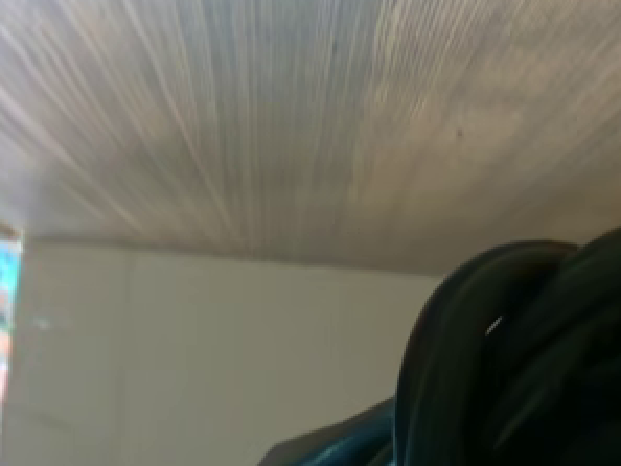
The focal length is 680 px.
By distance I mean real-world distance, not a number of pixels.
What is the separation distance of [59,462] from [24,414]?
74 millimetres

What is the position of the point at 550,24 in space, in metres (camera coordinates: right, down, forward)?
(0.112, -0.098, 0.309)

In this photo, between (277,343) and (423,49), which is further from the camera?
(277,343)

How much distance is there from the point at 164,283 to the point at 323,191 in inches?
15.26

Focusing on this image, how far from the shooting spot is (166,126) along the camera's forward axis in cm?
50.4

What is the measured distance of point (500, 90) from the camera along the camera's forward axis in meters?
0.381

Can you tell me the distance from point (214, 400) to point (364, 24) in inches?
26.05

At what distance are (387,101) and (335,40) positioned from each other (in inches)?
2.87

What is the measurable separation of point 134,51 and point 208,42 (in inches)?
1.79

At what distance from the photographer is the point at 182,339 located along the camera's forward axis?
0.914 metres

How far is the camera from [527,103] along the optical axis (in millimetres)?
393

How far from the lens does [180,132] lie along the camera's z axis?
0.509 m

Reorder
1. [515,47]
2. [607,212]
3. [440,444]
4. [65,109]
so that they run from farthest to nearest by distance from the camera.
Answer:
[607,212] > [65,109] > [515,47] > [440,444]

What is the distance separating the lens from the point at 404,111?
427 millimetres

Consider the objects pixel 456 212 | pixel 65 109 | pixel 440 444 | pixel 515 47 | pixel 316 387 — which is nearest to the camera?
pixel 440 444

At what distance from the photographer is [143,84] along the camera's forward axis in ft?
1.439

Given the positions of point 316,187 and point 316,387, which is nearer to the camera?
point 316,187

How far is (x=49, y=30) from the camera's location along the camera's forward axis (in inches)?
15.28

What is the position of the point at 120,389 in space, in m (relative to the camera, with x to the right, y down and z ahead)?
(-0.234, 0.199, 0.904)

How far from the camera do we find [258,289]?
3.038ft

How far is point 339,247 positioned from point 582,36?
522 mm

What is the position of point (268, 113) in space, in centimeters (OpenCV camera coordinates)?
(-2.4, -7.7, 45.9)
